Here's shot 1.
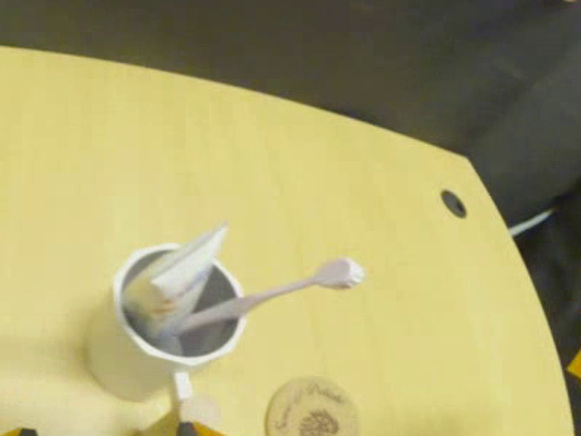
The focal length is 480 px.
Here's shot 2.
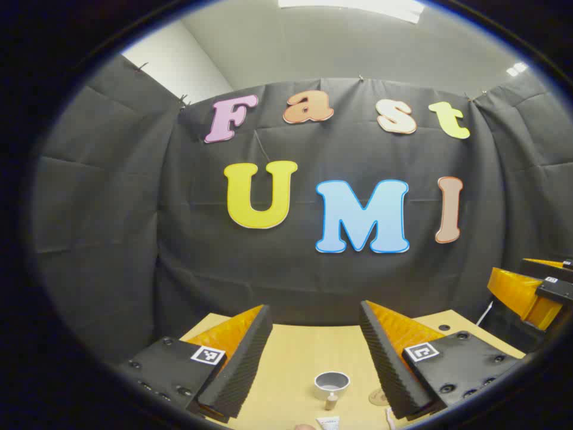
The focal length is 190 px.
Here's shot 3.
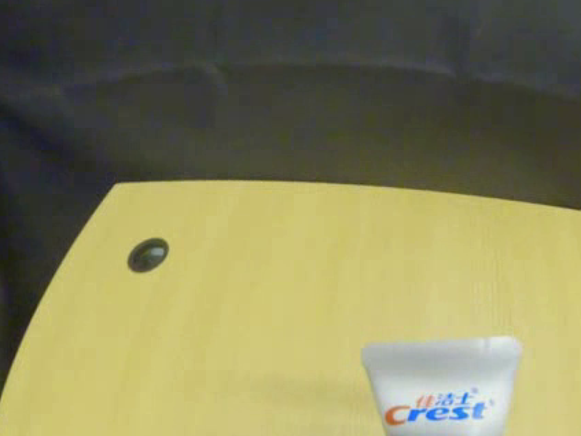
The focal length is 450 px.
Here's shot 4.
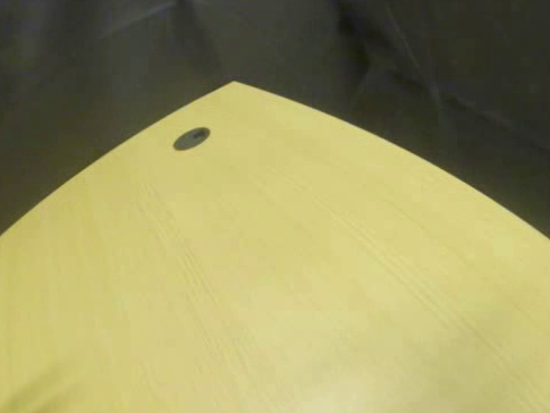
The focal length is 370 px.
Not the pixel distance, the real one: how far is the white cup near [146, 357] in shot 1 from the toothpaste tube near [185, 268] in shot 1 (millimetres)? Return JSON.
{"answer_mm": 76}

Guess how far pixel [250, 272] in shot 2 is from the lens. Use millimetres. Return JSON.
{"answer_mm": 664}

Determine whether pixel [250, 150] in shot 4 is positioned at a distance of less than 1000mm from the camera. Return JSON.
{"answer": true}

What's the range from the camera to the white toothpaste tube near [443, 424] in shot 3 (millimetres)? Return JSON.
{"answer_mm": 97}

